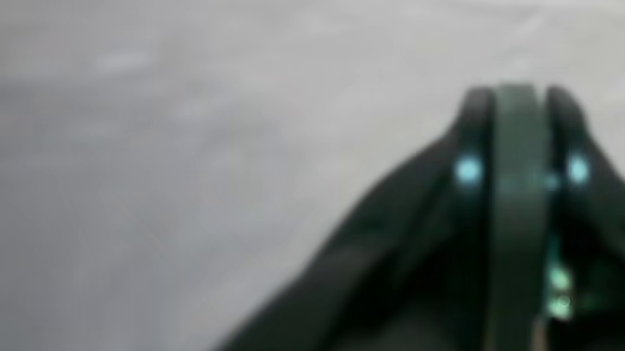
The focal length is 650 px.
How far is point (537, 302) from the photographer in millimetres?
94

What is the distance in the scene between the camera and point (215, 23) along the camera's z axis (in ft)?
0.530

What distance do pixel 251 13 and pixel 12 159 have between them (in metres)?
0.061

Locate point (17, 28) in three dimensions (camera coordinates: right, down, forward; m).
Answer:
(-0.062, -0.033, 0.166)

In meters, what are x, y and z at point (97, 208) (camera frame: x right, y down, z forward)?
(-0.046, 0.007, 0.167)

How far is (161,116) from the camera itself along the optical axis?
0.164 m

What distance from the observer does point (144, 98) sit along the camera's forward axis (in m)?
0.164

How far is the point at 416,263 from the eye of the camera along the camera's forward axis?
0.086 m

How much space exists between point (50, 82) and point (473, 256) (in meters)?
0.110

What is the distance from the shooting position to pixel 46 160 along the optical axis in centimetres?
16.7

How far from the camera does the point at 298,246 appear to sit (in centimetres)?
16.1

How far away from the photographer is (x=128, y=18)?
163 mm

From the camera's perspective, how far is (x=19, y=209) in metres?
0.169

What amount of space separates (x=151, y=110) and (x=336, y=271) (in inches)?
3.73

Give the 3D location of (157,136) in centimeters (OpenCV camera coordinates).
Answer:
(-3.3, -0.9, 16.4)
